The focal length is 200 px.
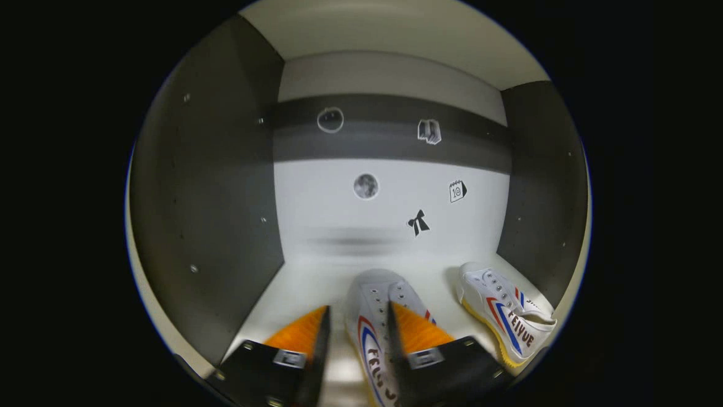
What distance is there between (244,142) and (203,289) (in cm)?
19.9

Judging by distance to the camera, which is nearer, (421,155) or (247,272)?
(247,272)

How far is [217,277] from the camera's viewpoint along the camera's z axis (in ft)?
0.505

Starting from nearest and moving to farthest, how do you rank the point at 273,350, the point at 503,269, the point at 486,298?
1. the point at 273,350
2. the point at 486,298
3. the point at 503,269

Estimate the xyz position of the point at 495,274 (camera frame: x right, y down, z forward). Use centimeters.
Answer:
(19.8, 11.5, 21.9)

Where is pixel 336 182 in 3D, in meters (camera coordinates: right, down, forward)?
(-0.038, -0.037, 0.296)

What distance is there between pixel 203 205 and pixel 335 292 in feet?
0.725

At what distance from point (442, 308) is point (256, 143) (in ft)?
1.206

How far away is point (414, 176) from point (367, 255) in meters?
0.174

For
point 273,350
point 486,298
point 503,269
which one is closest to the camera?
point 273,350

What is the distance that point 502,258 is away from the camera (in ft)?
1.085

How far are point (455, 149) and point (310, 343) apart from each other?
347 millimetres

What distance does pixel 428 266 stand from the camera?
330mm

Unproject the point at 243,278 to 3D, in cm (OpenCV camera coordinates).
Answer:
(-15.3, 10.8, 20.3)

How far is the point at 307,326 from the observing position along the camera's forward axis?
0.098 metres

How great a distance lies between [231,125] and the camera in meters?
0.171

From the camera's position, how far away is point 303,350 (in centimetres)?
7.2

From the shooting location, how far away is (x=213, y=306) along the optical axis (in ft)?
0.439

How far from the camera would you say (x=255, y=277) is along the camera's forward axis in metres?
0.231

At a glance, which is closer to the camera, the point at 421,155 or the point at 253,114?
the point at 253,114

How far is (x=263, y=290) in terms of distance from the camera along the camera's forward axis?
248mm

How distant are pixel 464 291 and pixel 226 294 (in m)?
0.304

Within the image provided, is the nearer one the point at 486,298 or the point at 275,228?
the point at 486,298
